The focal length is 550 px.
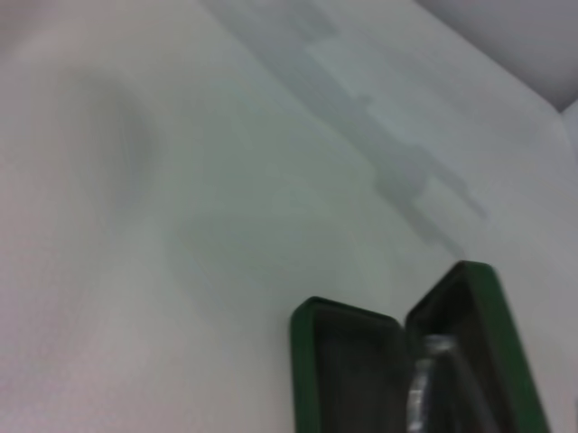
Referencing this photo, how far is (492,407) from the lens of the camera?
0.224 meters

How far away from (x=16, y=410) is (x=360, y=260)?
20.9 centimetres

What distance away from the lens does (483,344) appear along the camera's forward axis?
23.3 cm

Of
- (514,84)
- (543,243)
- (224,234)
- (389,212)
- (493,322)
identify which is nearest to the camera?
(493,322)

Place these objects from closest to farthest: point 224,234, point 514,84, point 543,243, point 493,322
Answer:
point 493,322 < point 224,234 < point 543,243 < point 514,84

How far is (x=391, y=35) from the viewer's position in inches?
22.66

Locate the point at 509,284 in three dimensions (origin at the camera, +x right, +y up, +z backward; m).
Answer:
(0.166, -0.051, -0.427)

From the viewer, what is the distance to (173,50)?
1.166 feet

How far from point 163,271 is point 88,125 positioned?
0.086 m

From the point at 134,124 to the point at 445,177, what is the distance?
0.276 m

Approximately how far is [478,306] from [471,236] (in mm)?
206

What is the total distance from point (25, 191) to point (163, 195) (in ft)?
0.214

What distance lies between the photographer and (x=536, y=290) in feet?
1.458

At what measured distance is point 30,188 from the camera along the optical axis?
0.791 feet

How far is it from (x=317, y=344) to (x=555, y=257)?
314mm

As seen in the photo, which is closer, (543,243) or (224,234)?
(224,234)

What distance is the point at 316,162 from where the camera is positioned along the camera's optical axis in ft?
1.227

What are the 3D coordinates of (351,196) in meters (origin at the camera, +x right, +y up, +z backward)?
(0.039, 0.016, -0.375)

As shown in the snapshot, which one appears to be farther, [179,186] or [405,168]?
[405,168]

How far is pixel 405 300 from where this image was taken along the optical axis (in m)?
0.347

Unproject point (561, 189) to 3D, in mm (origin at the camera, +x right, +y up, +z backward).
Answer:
(284, 31, -590)

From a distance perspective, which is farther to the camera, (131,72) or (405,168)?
(405,168)

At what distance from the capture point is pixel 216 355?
249 mm
